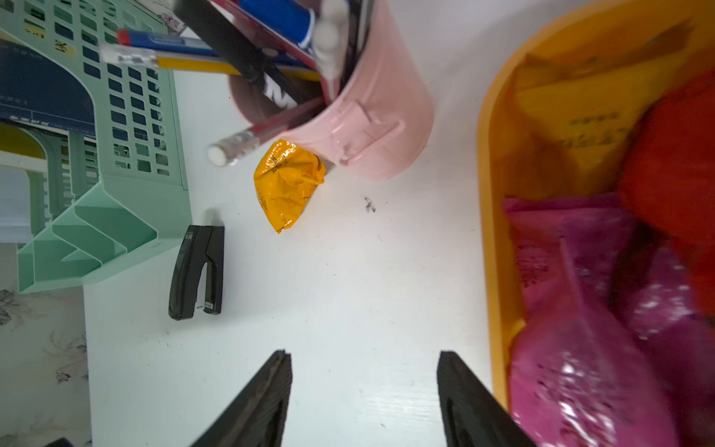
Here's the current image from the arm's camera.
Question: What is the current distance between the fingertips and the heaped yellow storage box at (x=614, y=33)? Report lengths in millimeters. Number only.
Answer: 173

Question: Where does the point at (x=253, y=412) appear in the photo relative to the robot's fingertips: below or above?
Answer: below

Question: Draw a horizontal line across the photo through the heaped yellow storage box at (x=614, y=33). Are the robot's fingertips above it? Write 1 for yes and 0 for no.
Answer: 0

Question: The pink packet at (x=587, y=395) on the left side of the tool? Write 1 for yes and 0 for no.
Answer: 0

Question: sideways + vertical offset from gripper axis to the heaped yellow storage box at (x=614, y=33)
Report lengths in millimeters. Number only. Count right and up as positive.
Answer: [113, 109]

